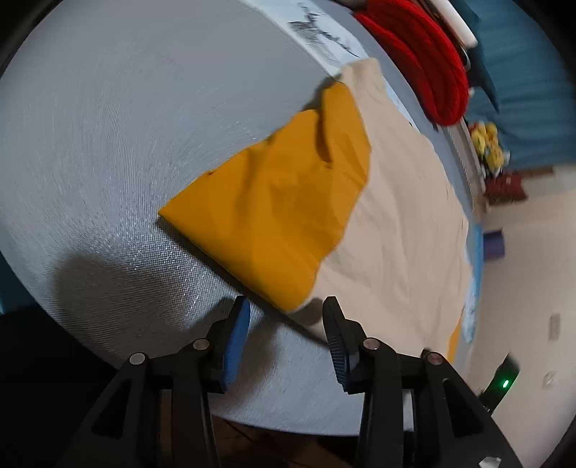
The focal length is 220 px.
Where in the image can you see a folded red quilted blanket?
(421, 58)

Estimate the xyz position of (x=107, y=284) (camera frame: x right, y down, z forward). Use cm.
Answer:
(-9.1, 2.1, 8.3)

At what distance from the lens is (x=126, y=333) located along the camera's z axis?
0.085 meters

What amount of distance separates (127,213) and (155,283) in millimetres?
40

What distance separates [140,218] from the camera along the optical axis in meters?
0.098

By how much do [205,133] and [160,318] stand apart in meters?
0.115

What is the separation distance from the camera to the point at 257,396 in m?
0.120

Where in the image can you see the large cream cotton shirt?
(396, 234)

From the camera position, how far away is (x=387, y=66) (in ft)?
1.372

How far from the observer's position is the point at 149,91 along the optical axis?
0.330 feet

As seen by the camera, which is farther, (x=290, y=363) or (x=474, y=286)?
(x=474, y=286)

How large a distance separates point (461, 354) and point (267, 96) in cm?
93.9

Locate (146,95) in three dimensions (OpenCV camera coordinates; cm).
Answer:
(-9.3, -9.7, 10.0)

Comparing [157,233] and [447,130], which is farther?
[447,130]

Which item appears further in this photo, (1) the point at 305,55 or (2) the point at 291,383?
(1) the point at 305,55

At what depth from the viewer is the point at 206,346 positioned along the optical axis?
0.074m

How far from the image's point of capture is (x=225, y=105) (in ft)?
0.444

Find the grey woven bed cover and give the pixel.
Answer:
(107, 143)

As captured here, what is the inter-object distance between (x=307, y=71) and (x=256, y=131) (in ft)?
0.440

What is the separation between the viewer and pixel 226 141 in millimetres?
134
